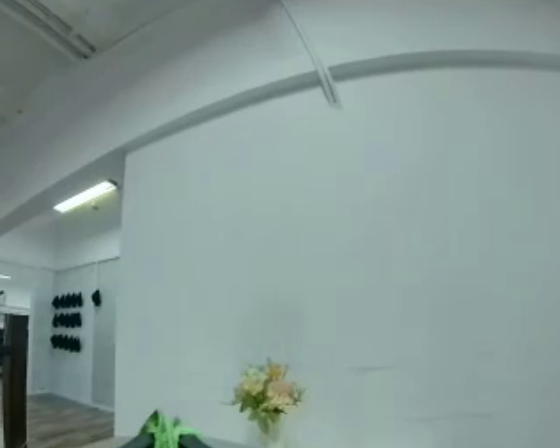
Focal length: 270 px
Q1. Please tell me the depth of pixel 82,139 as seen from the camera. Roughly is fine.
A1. 1.4 m

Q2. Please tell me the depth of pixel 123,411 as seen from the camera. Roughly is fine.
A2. 0.8 m

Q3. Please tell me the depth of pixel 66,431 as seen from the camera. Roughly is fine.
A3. 1.6 m

